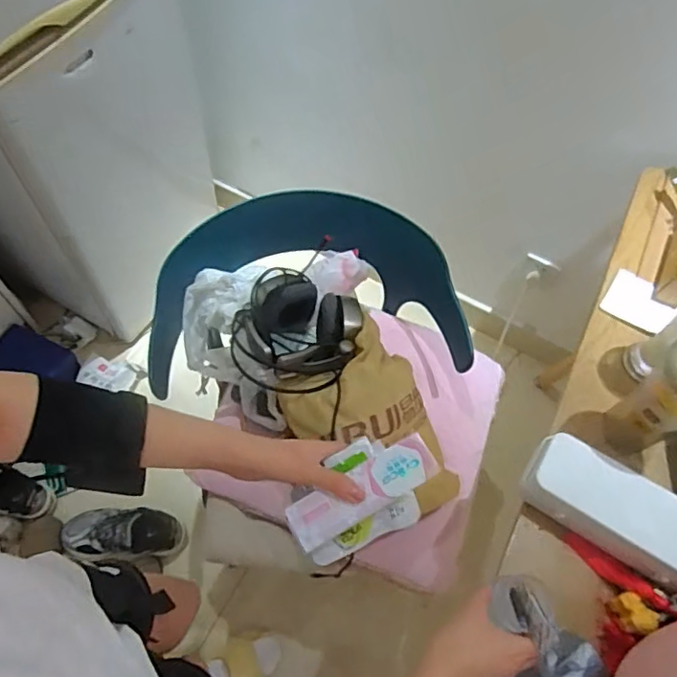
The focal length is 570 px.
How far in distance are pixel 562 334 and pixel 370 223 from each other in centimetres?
81.5

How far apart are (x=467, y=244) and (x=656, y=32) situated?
2.024 ft

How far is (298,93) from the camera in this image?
1.48 metres

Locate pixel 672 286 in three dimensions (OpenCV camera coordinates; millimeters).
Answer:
(489, -77, 868)

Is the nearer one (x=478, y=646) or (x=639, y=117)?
(x=478, y=646)

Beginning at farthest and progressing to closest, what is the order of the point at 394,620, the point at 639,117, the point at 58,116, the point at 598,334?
the point at 58,116
the point at 394,620
the point at 639,117
the point at 598,334

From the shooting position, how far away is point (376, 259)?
965mm

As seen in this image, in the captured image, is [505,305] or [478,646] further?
[505,305]

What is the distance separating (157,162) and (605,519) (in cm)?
147.3

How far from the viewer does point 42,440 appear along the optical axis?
0.43m

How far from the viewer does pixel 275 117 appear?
1.55 meters

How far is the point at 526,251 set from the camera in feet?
4.59

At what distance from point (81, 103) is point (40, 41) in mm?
633

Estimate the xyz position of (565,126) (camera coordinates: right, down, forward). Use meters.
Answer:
(0.459, -0.431, 1.180)

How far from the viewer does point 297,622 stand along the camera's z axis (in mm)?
1304

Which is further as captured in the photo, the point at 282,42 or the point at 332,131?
the point at 332,131

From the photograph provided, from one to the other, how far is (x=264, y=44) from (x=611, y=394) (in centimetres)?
109.9

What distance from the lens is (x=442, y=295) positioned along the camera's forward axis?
0.97 meters

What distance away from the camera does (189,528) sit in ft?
4.43

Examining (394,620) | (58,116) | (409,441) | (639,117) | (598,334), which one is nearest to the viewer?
(409,441)

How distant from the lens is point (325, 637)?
1305 millimetres

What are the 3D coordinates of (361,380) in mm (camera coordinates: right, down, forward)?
(31, 58, 791)

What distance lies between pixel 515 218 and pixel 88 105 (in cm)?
112.2
